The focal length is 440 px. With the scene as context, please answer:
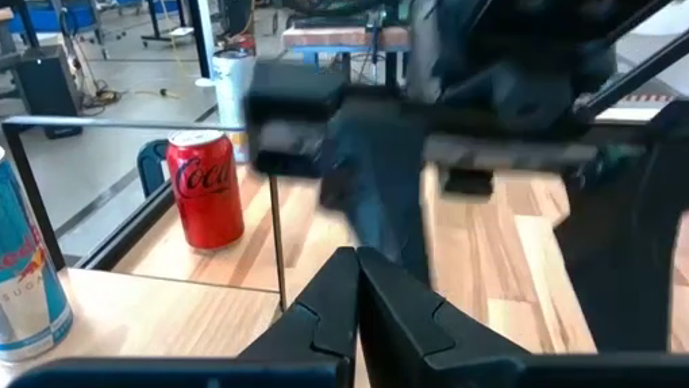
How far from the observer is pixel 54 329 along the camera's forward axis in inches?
11.16

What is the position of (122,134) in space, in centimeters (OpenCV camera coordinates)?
(-166.3, -44.5, 316.3)

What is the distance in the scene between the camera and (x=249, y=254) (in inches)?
17.84

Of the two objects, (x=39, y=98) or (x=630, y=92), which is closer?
(x=630, y=92)

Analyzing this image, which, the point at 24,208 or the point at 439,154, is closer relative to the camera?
the point at 439,154

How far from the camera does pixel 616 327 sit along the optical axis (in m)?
0.137

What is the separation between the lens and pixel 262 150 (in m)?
0.146

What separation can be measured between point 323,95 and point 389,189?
0.034m

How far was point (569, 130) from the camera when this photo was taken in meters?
0.151

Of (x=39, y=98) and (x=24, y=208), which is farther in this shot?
(x=39, y=98)

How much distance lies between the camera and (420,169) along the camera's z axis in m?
0.136

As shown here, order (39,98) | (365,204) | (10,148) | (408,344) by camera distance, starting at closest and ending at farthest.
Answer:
(408,344), (365,204), (10,148), (39,98)

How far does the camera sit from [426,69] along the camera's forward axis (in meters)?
0.156

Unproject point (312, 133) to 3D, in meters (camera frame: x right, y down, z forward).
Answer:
(-0.010, -0.019, 0.138)

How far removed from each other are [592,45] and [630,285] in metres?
0.075

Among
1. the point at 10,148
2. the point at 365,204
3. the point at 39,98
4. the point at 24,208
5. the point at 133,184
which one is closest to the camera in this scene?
the point at 365,204

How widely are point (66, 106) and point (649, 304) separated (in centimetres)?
378.2

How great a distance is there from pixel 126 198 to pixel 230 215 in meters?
2.195

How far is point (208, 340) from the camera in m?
0.294

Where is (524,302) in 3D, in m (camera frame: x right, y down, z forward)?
(0.155, 0.094, 0.388)

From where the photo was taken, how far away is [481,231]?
0.482m

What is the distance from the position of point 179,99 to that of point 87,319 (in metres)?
3.711
